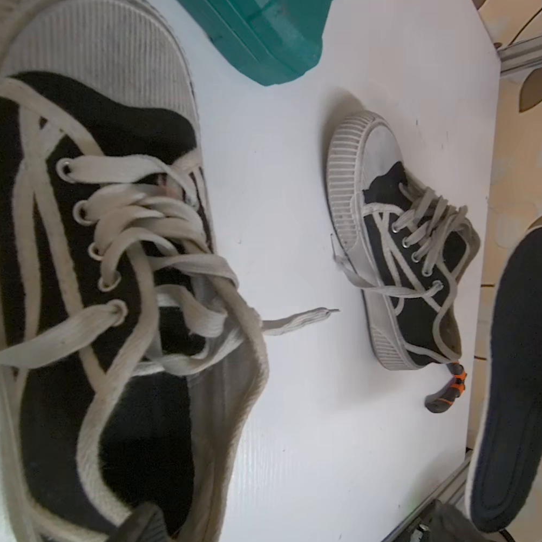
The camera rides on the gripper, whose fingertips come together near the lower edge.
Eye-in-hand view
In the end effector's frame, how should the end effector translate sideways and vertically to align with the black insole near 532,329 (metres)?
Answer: Move the gripper 0.182 metres right and 0.046 metres down.
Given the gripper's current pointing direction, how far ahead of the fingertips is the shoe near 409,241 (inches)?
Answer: 9.3 inches ahead.
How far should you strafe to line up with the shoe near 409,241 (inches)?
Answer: I'd say 3.7 inches right.
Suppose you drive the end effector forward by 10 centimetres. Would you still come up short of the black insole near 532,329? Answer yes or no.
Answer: yes
